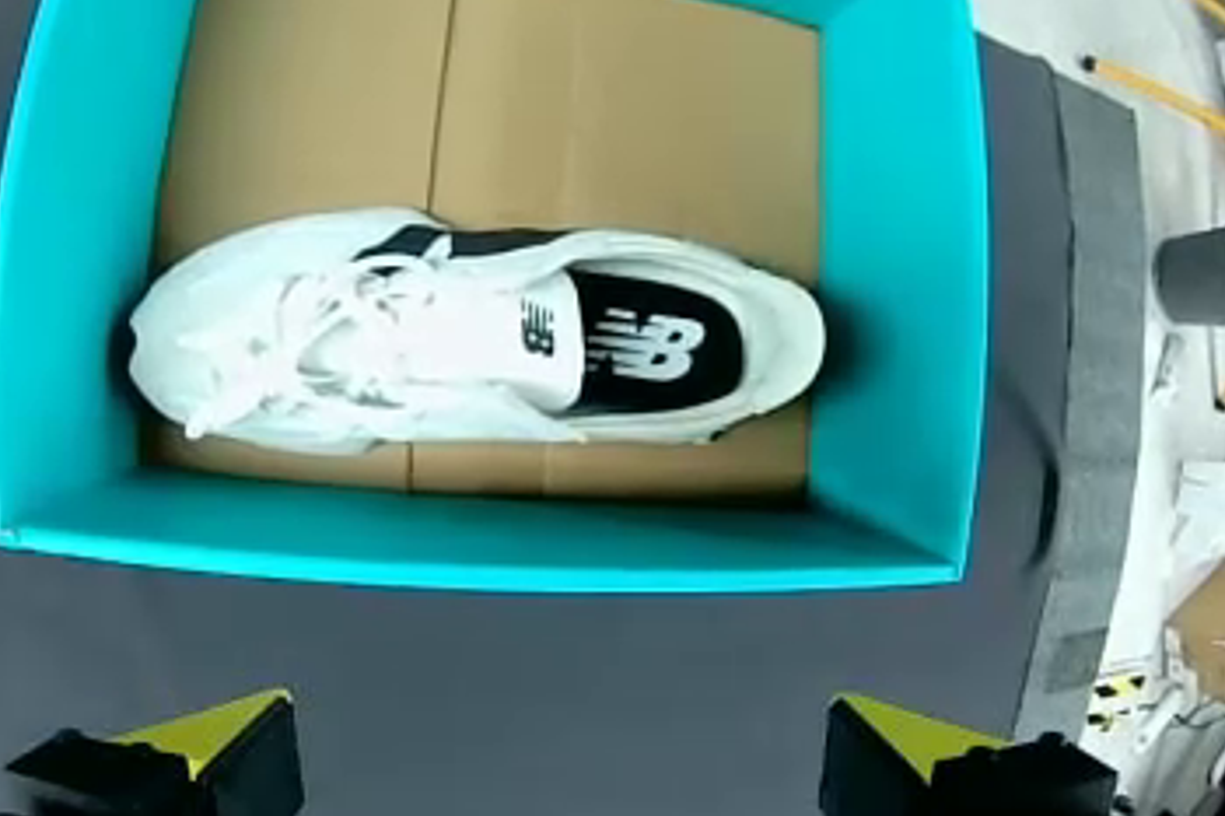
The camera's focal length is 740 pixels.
### Before I do anything, I need to know how wide the white sneaker @ 337,330 is.
1) 15.6 cm
2) 7.9 cm
2

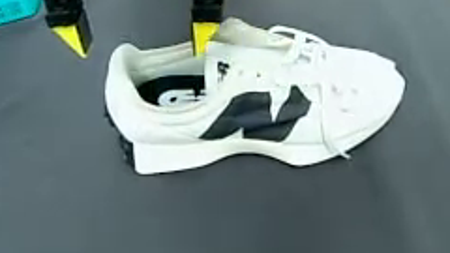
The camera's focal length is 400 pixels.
### Before I do anything, I need to know how wide the shoe @ 284,96 is.
1) 19.6 cm
2) 32.4 cm
3) 11.8 cm
4) 7.2 cm
3

